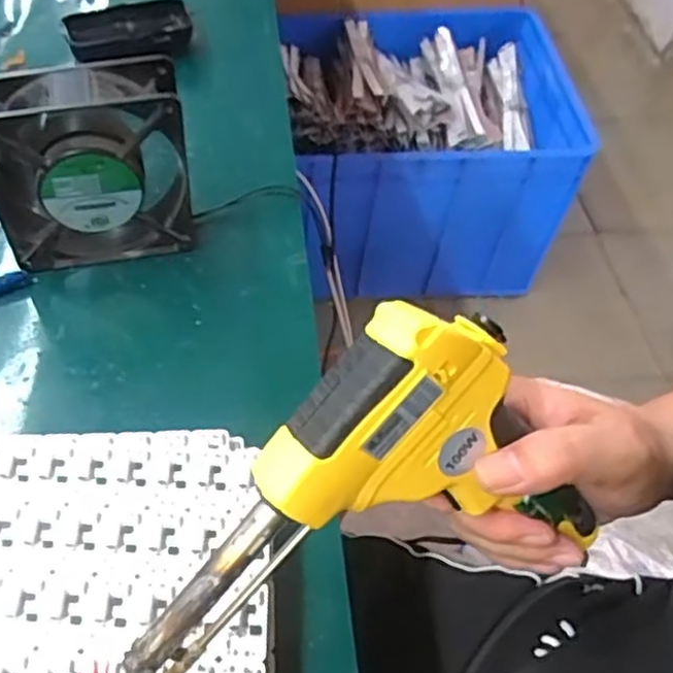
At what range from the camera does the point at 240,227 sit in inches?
19.89

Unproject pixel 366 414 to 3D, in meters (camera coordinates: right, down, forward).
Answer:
(0.009, 0.026, 0.230)

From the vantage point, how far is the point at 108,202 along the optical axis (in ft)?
1.429

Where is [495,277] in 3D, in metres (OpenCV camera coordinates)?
(0.325, -0.116, 1.594)

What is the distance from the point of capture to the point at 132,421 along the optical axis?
15.71 inches

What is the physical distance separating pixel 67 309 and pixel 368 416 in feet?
0.965

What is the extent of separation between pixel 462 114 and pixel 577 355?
0.563 meters

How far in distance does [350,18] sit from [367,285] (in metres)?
0.581

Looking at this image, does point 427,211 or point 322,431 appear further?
point 427,211

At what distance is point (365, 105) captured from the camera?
1.469 metres

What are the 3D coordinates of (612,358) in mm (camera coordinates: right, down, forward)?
(573, 55, 1619)

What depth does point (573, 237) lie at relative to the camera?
1.827 meters

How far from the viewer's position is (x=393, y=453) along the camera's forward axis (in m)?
0.242

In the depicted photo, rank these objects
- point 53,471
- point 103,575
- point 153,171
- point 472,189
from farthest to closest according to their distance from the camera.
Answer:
point 472,189
point 153,171
point 53,471
point 103,575

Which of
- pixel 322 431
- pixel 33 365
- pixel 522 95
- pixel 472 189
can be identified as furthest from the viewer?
pixel 522 95

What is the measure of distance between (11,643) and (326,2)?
1.632 meters

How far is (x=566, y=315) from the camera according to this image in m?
1.698

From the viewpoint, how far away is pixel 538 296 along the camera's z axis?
1728 millimetres

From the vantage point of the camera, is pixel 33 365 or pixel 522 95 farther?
pixel 522 95

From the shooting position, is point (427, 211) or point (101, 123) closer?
point (101, 123)

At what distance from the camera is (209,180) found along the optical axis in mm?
535

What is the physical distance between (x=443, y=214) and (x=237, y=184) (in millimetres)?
950

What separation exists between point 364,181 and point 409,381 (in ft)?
3.857
